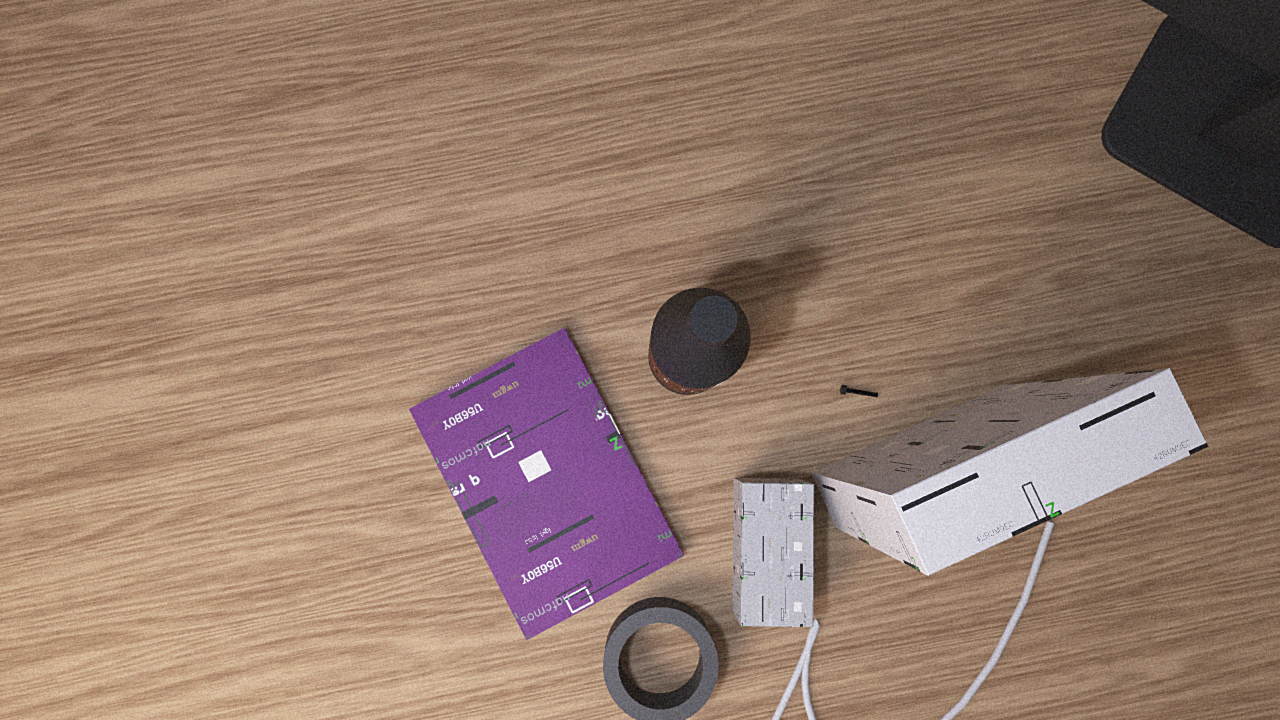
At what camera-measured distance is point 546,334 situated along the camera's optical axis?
0.857 metres

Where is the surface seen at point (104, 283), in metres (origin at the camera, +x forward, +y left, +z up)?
(0.860, 0.522, 0.075)

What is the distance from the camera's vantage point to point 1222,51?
86.9 centimetres

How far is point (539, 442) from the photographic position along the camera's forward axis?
0.832 meters

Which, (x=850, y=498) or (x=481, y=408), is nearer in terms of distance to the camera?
(x=850, y=498)

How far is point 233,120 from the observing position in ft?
2.862

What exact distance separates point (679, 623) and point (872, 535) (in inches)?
7.95

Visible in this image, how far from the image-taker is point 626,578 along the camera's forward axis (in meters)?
0.823

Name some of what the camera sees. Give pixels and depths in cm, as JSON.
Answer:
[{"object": "box", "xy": [1007, 464], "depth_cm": 58.0}]

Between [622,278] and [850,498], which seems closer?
[850,498]

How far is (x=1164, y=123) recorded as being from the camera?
0.863 metres

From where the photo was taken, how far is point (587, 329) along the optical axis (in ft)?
2.814

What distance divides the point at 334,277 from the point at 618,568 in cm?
39.3

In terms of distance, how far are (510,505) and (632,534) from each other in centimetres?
11.8

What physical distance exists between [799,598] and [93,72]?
33.36 inches

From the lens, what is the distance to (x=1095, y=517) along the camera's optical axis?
846 mm

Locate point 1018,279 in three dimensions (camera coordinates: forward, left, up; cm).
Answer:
(86.2, -37.0, 7.9)

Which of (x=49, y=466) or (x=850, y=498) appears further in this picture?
(x=49, y=466)
